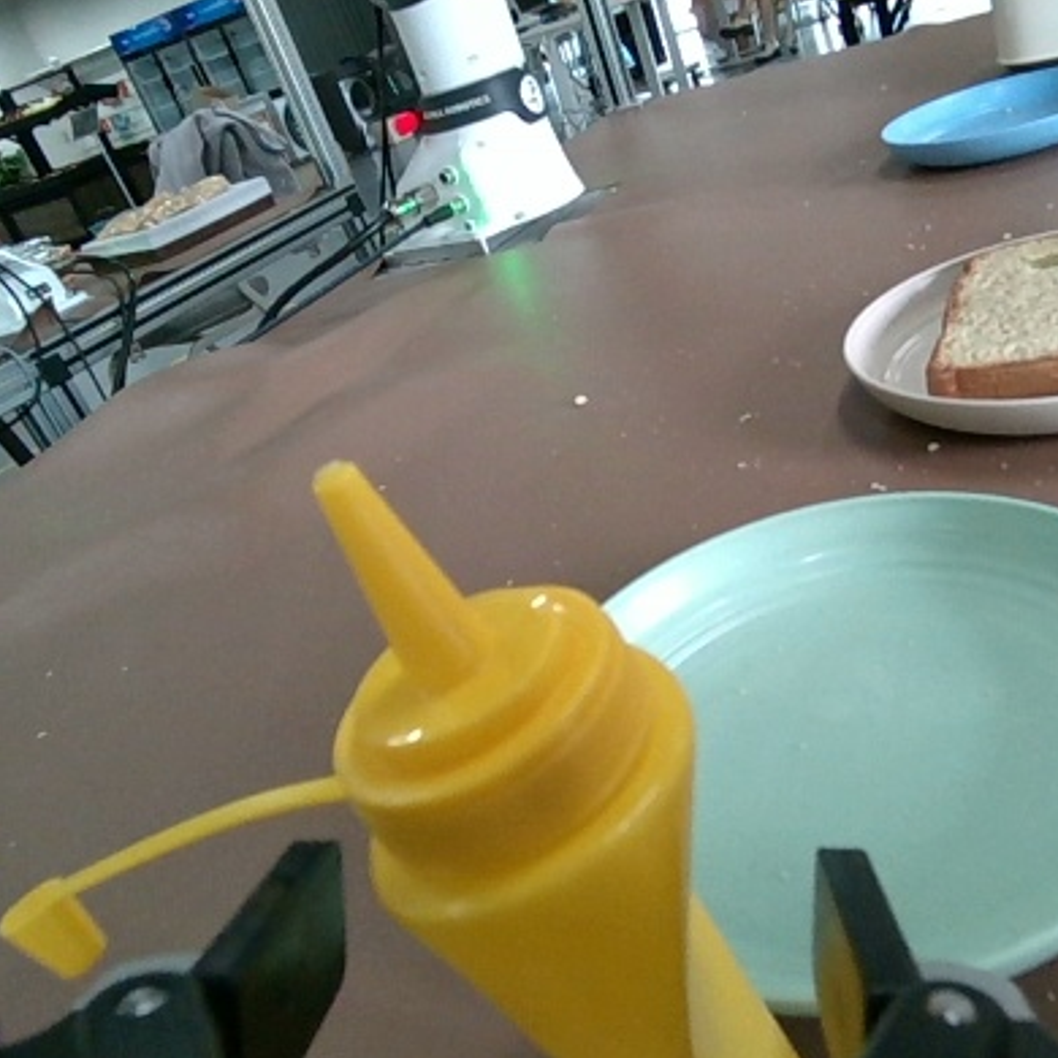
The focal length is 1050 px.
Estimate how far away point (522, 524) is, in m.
0.502
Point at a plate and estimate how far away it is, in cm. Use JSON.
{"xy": [969, 690], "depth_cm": 30.7}
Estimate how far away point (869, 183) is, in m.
0.852
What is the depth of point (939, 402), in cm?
43.4
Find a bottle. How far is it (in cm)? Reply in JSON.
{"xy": [514, 744], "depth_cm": 11.3}
